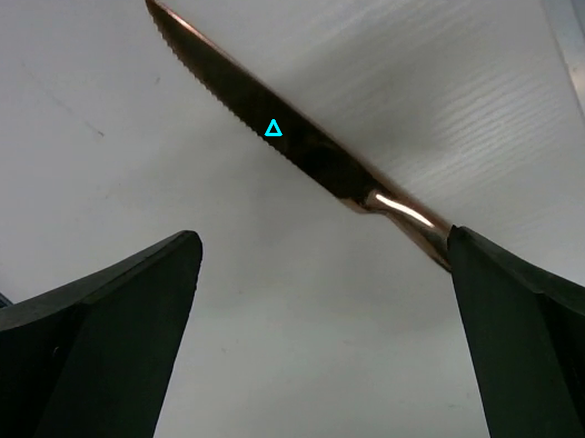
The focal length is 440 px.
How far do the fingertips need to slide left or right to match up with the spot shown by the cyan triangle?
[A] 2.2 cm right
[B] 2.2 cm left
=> B
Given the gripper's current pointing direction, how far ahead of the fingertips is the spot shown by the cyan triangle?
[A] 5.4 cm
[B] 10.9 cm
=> A
